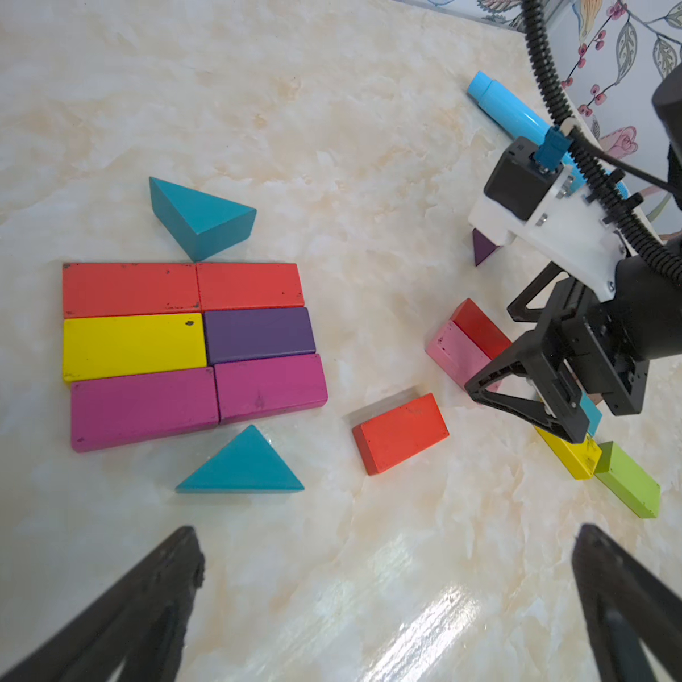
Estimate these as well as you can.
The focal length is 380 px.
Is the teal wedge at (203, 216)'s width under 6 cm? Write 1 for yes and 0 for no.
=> 1
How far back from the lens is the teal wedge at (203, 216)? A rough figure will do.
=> About 22 cm from the camera.
